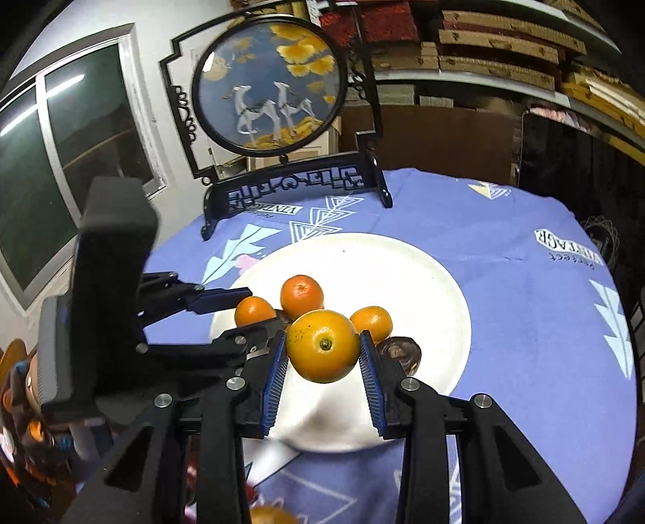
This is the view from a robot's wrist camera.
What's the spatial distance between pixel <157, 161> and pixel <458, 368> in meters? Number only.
1.554

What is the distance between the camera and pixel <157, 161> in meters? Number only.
1.059

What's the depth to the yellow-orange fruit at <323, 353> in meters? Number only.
0.102

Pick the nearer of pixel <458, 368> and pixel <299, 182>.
pixel <458, 368>

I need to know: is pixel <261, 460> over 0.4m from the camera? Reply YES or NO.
NO

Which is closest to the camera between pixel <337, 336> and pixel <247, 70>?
pixel <337, 336>

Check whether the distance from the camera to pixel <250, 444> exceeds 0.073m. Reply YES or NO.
YES

